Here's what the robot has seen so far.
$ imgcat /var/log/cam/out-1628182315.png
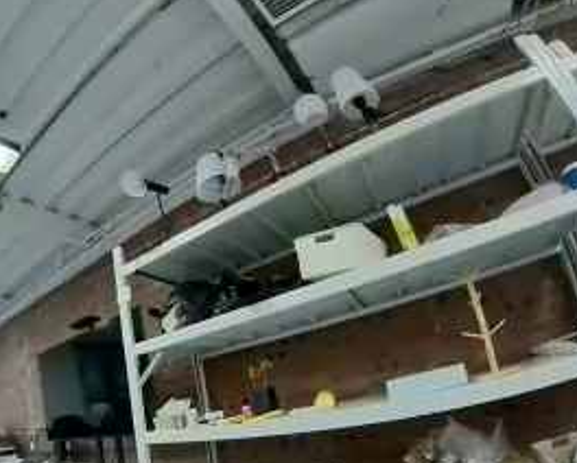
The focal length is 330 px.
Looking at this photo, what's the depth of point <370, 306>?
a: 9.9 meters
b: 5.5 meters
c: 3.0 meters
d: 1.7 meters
d

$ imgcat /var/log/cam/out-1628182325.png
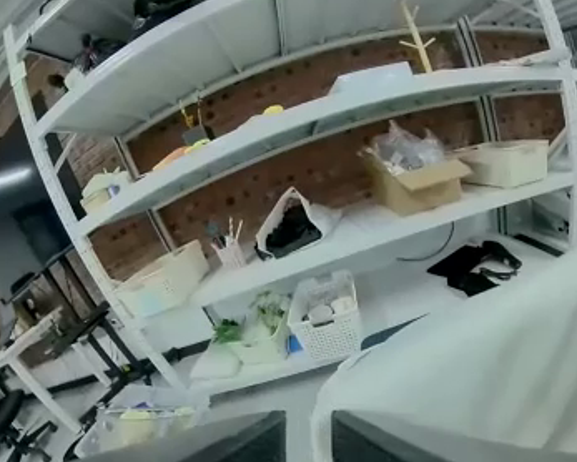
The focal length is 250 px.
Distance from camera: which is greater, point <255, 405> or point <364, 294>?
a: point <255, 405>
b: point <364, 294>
b

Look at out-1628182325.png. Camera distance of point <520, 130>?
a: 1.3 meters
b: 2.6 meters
a

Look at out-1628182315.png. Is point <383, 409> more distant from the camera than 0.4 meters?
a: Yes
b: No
a

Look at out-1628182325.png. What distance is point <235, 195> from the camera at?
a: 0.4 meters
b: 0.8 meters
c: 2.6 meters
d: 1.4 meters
d

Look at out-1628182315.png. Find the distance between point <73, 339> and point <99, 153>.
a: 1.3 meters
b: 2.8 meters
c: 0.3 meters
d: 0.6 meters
a

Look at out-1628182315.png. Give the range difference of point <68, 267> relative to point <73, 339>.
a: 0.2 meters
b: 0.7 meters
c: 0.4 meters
b

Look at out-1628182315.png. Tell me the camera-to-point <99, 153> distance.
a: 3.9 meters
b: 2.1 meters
b

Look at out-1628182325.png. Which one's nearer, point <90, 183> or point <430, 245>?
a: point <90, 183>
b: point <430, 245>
a

